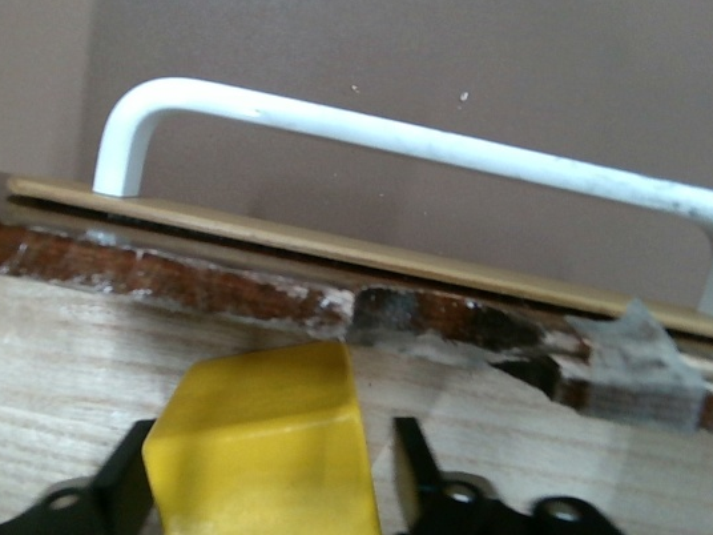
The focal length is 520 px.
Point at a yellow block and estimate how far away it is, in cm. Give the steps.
Position in the image: (256, 450)
Edges: (150, 484), (366, 451)
Size in the image = √((366 − 150)² + (484 − 451)²) = 219 px
True size ≈ 4.8 cm
Depth = focal length × true size ÷ size in the image = 520 × 4.8 ÷ 219 = 11.4 cm
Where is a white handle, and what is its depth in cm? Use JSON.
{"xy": [135, 117], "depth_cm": 11.6}
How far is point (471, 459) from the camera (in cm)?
16.9
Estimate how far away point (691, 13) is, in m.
0.245
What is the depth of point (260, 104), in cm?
11.6
